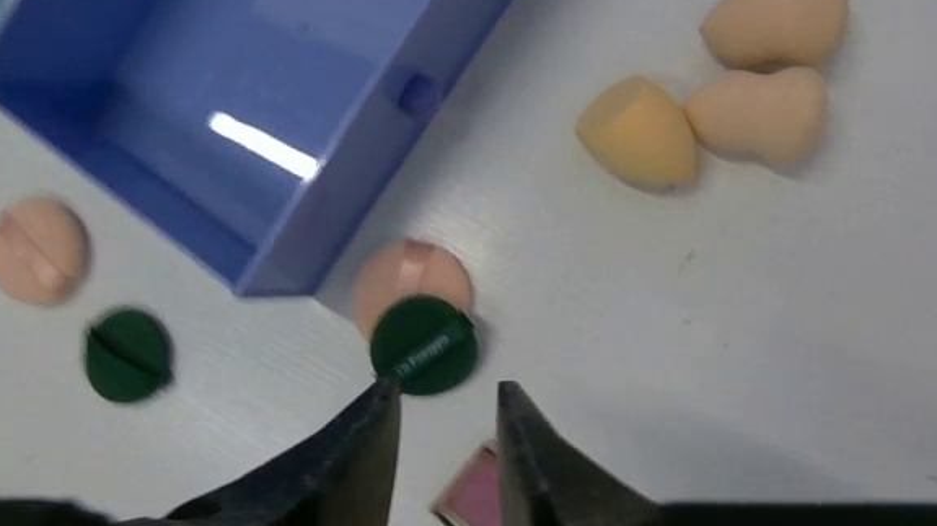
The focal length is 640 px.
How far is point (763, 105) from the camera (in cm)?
26.3
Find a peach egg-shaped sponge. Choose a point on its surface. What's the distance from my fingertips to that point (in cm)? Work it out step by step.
Where the fingertips would meet: pixel (445, 395), depth ≈ 14.9 cm
Peach egg-shaped sponge: pixel (636, 131), depth ≈ 26.6 cm
Ahead = object depth − fingertip depth = 26.6 − 14.9 = 11.7 cm
Right of the fingertips ≈ 7.5 cm
Down from the fingertips ≈ -9.5 cm
Distance = √(ahead² + right² + down²) = √(11.7² + 7.5² + (-9.5)²) = 16.8 cm
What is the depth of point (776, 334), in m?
0.292
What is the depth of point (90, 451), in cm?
35.7
